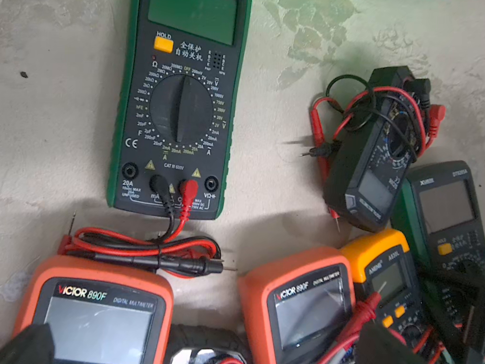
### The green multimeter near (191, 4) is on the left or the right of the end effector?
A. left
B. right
A

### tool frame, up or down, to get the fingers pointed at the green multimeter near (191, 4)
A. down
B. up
B

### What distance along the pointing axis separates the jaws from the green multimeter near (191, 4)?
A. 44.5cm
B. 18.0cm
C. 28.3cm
B

